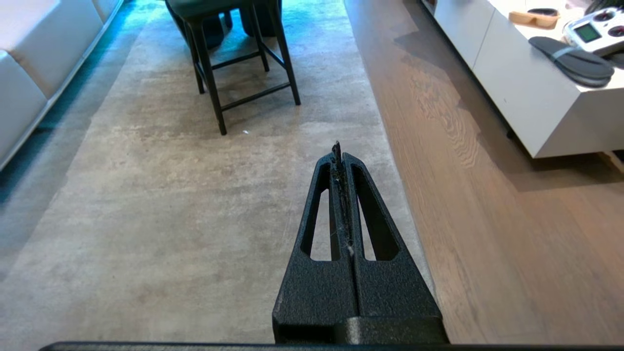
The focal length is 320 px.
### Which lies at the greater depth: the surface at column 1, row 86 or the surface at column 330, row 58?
the surface at column 330, row 58

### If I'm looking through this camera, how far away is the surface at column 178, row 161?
approx. 1.37 metres

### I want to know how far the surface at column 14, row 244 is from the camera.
approx. 1.16 metres

